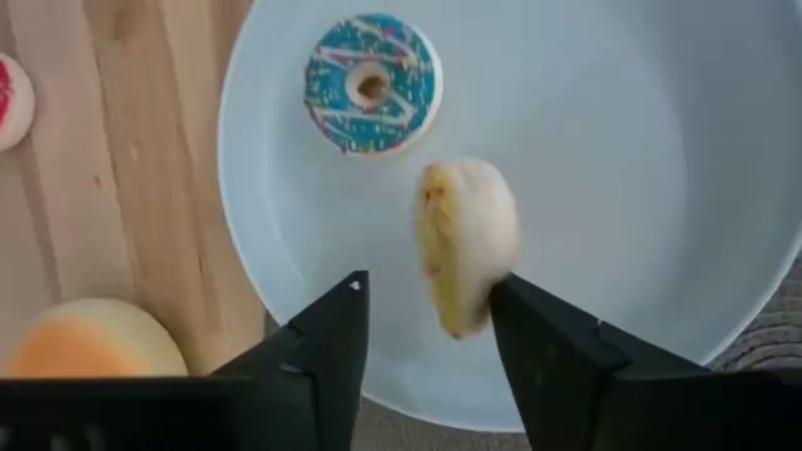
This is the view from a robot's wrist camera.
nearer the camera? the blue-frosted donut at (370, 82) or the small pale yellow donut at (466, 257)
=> small pale yellow donut
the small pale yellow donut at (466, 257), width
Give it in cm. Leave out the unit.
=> 2.7
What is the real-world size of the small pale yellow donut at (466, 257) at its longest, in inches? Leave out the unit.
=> 1.8
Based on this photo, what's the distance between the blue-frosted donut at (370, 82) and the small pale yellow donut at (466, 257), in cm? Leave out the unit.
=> 7.0
